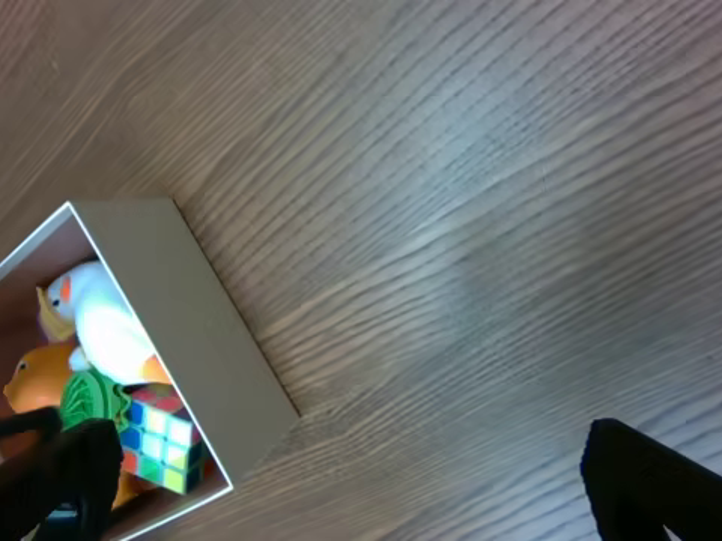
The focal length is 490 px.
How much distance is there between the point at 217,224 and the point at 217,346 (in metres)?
0.090

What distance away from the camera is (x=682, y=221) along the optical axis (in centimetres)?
26.4

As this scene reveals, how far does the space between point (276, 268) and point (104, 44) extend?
0.216 m

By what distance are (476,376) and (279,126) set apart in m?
0.207

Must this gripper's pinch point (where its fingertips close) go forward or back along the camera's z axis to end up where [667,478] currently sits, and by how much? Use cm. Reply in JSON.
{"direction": "back", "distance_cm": 2.3}

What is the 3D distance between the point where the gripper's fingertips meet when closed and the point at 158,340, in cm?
21.3

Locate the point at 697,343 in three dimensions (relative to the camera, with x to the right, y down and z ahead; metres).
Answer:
(0.183, 0.040, 0.271)

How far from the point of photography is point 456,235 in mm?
301

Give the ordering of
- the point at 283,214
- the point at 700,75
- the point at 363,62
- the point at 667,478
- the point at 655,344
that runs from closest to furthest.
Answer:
the point at 667,478
the point at 700,75
the point at 655,344
the point at 363,62
the point at 283,214

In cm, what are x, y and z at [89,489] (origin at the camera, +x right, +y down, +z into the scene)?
(-4.8, 3.9, 8.5)

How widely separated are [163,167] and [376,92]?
6.71 inches

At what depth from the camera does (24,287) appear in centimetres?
35.6

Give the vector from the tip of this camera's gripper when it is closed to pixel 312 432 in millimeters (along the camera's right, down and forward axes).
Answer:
(-32, 83, 258)

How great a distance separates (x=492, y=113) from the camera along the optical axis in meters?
0.284

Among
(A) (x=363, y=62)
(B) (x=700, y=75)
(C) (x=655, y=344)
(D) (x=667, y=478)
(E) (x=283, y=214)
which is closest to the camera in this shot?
(D) (x=667, y=478)

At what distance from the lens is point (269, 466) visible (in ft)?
1.209

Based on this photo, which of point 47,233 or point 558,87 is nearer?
point 558,87

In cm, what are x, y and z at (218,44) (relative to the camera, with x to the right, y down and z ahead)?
(-9.8, -15.5, 32.9)

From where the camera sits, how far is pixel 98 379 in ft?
1.041

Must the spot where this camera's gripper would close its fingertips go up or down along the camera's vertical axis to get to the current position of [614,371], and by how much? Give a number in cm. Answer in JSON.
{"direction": "down", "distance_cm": 2.4}

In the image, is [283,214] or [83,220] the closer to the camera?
[83,220]

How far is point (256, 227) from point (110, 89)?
160mm

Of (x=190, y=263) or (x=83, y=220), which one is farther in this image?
(x=190, y=263)

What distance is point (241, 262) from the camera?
0.349 meters

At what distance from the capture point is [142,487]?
361mm

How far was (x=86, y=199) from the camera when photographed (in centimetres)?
38.5
